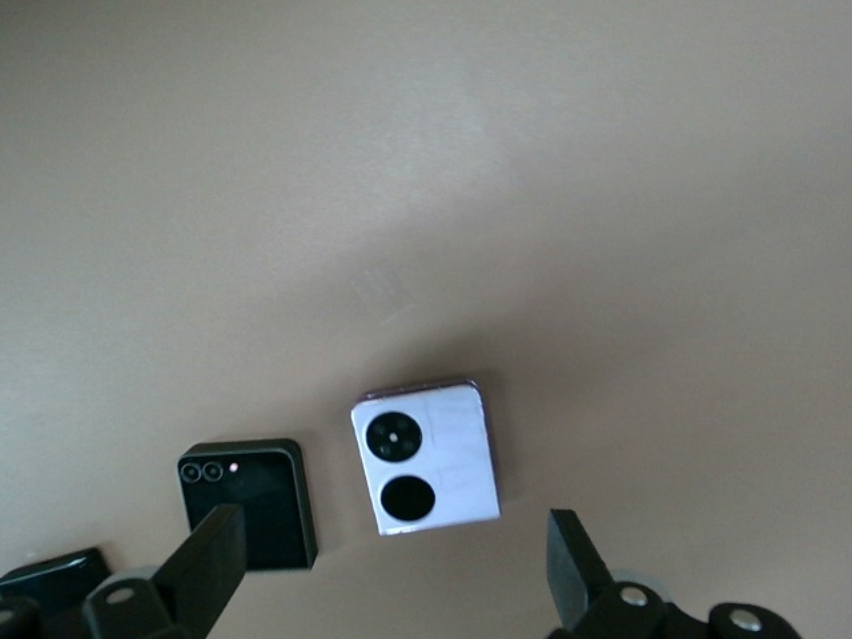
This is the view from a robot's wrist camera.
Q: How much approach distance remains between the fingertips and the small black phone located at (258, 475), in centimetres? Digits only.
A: 13.6
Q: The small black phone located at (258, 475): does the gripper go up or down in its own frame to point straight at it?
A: down
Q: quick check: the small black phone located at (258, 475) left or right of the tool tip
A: left
